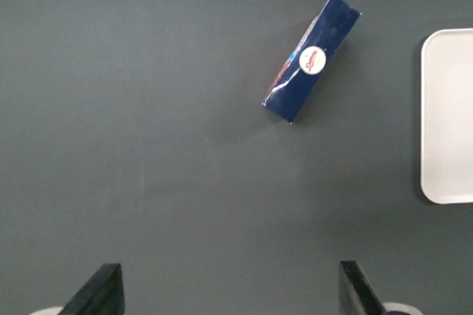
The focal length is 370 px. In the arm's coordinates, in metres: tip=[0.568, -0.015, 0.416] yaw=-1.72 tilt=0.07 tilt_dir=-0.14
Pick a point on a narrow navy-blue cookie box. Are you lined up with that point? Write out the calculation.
Narrow navy-blue cookie box: at (295, 81)
Going straight down, the gripper lands at: (245, 152)
Gap right in the picture ≈ 0.064 m
Gap up in the picture ≈ 0.099 m
Picture right, in the arm's axes = (cos(yaw), sin(yaw)) = (cos(-1.72), sin(-1.72)) = (-0.149, -0.989)
Picture up, in the arm's axes = (-sin(yaw), cos(yaw)) = (0.989, -0.149)
Move = gap right × picture right + gap up × picture up = 0.064 × (-0.149, -0.989) + 0.099 × (0.989, -0.149) = (0.088, -0.078) m
New position = tip + move = (0.568, -0.015) + (0.088, -0.078) = (0.656, -0.093) m
Distance to move = √(0.088² + (-0.078)²) = 0.118 m
Lined up (within 0.02 m)? 0.118 ≥ 0.02, so no
